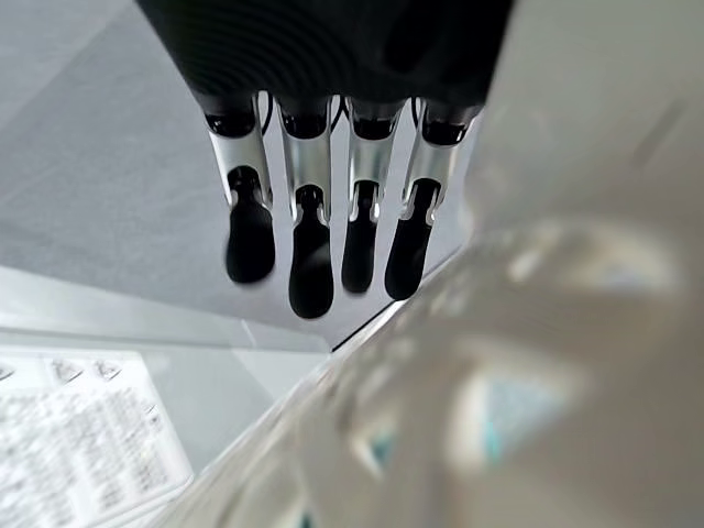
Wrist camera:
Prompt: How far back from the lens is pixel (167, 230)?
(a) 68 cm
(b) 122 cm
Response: a

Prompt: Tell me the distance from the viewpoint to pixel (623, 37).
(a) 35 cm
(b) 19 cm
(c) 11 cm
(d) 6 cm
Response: c

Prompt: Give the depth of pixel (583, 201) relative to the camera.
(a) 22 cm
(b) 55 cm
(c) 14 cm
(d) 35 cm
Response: c

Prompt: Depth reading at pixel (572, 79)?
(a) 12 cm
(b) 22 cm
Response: a

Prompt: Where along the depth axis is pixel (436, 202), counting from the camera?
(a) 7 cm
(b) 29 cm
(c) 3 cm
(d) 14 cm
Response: d

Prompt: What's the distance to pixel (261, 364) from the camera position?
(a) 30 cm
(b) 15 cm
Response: a

